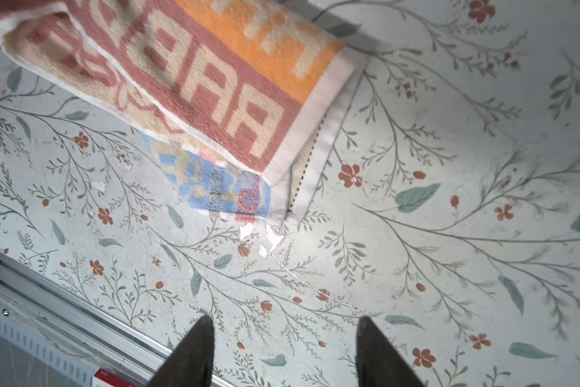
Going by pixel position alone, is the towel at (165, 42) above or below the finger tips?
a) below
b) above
b)

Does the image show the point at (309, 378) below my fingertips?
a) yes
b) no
a)

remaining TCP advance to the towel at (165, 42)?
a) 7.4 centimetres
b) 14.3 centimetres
b)

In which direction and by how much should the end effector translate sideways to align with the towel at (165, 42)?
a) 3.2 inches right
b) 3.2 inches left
b)

